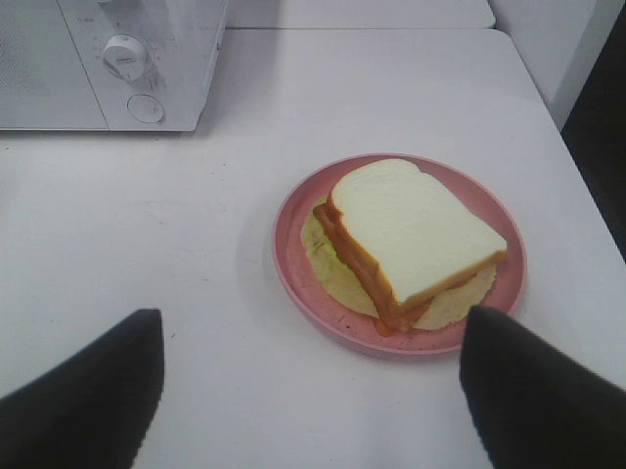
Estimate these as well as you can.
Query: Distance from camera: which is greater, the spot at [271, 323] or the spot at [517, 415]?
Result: the spot at [271, 323]
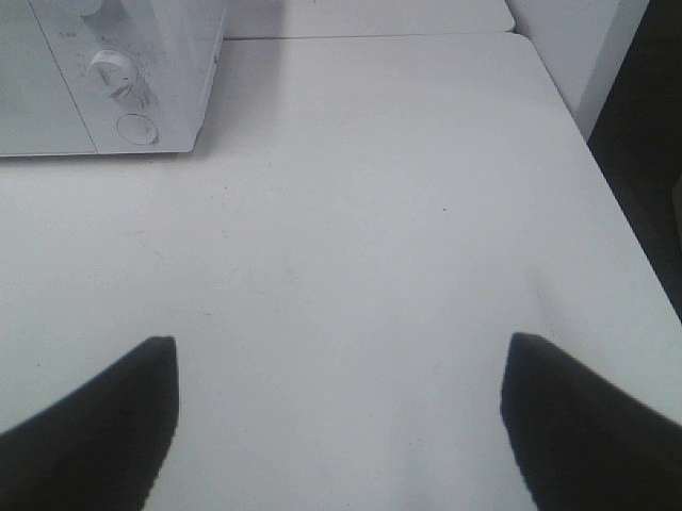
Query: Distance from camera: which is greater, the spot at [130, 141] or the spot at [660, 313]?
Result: the spot at [130, 141]
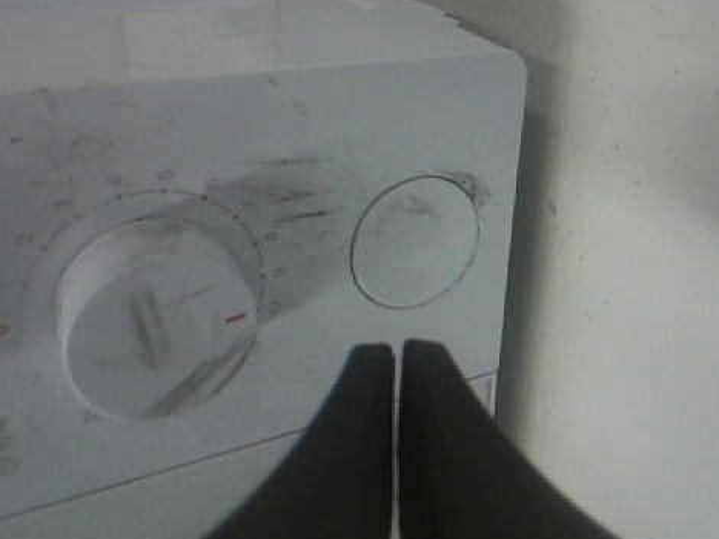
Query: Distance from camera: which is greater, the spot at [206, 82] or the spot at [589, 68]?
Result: the spot at [589, 68]
